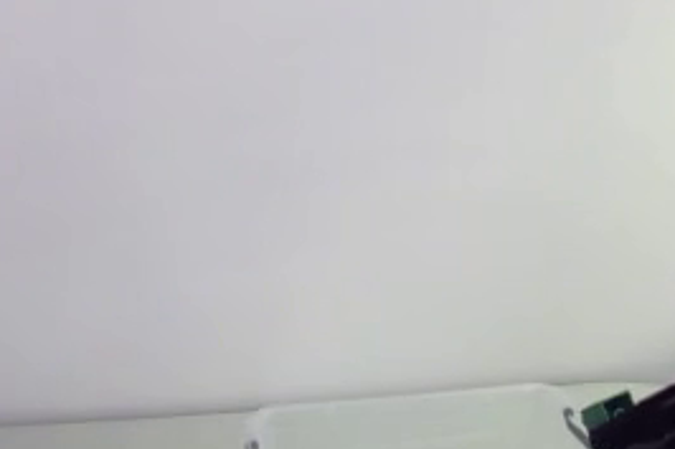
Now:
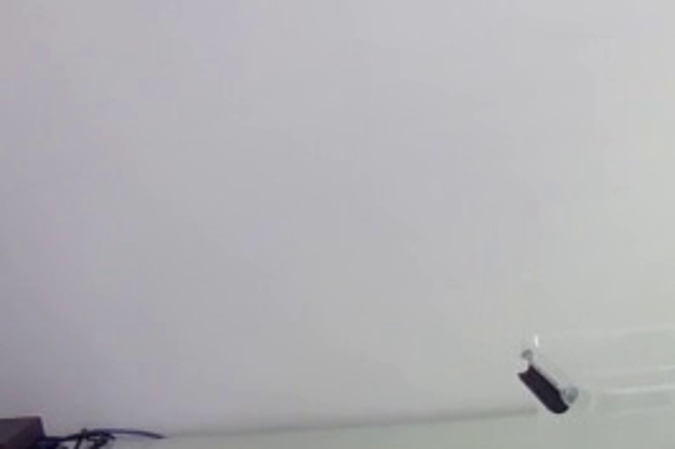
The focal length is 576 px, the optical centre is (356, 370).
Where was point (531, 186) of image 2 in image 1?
[313, 156]
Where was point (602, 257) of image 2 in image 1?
[393, 242]
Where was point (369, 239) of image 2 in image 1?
[109, 218]
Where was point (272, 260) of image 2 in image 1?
[1, 242]
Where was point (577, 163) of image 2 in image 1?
[376, 131]
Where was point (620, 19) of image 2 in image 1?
out of view
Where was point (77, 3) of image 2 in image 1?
out of view
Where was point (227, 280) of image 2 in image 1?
out of view
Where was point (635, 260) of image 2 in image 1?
[434, 246]
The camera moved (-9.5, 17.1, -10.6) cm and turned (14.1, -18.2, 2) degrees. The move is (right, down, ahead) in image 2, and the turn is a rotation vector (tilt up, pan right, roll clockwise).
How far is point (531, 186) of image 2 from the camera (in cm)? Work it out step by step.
In image 1: (313, 156)
Lens distortion: too large to triangulate
Estimated depth ≈ 75.0 cm
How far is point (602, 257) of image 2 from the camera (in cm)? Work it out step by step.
In image 1: (393, 242)
Lens distortion: too large to triangulate
Estimated depth ≈ 77.4 cm
